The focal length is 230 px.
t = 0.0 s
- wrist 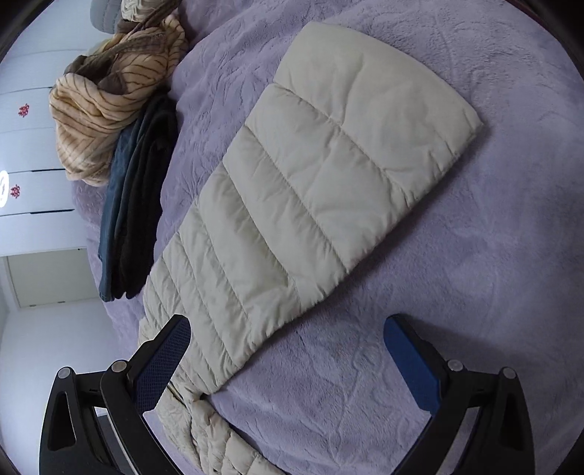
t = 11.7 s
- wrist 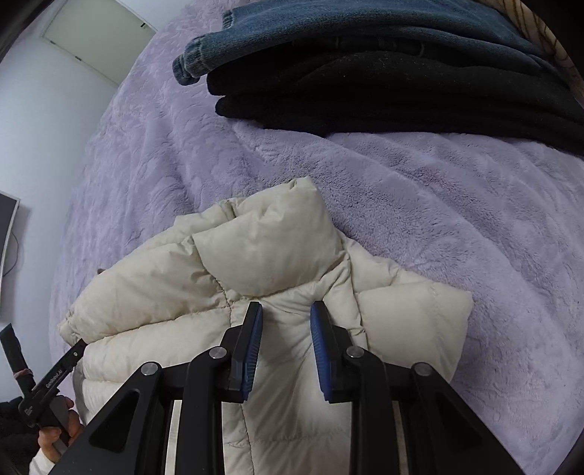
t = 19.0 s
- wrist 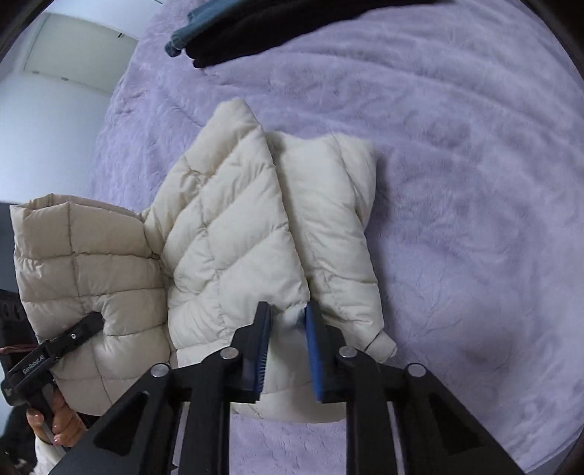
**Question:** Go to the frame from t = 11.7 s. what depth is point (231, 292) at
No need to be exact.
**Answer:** 13 cm

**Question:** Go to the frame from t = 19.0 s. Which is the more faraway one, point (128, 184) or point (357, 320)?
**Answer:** Point (128, 184)

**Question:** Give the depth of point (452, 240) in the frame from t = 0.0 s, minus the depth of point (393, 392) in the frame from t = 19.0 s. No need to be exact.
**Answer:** 3 cm

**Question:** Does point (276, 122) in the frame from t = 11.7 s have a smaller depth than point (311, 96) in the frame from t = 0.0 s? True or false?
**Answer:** False

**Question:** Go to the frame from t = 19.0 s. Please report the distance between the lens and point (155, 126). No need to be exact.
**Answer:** 35 cm

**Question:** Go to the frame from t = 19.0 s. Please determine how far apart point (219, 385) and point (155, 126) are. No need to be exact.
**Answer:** 47 cm

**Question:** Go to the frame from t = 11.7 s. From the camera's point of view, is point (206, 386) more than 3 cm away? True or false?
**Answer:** True

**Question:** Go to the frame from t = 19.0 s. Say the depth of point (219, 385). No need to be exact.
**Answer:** 6 cm

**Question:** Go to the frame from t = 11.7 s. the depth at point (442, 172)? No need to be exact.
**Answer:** 13 cm

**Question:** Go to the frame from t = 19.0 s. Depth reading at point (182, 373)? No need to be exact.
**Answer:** 7 cm

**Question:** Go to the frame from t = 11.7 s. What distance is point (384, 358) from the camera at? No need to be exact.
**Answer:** 9 cm

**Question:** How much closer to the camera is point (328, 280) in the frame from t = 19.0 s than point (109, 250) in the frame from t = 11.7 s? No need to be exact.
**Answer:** 11 cm

